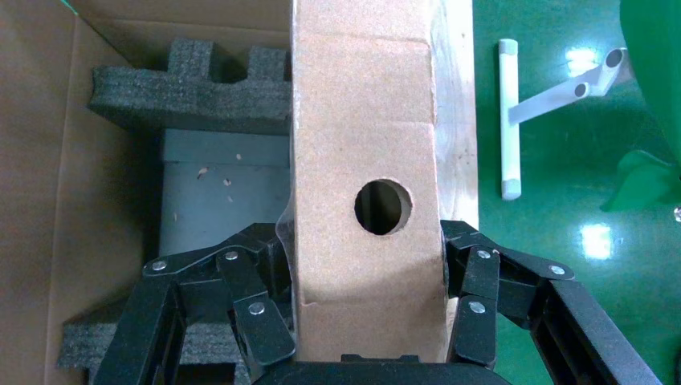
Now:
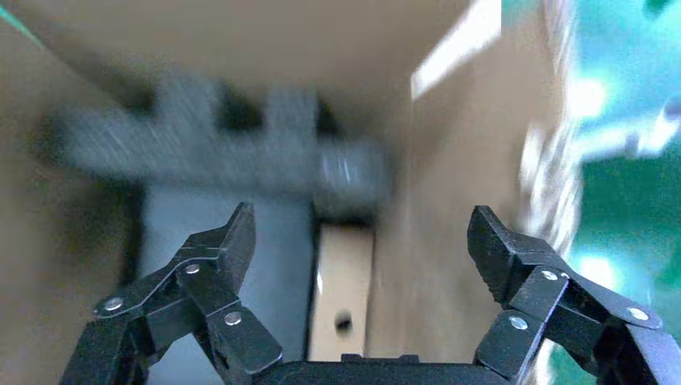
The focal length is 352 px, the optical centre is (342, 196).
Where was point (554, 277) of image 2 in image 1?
on the gripper
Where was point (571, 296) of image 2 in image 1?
on the gripper
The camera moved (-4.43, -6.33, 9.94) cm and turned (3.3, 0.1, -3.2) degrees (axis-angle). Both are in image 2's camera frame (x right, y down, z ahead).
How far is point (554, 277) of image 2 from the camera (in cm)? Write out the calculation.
In image 1: it moves with the camera, so can't triangulate
Depth by eye ≈ 10.1 cm
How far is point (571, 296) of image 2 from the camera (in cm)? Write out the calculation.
In image 1: it moves with the camera, so can't triangulate
Depth by eye ≈ 10.1 cm
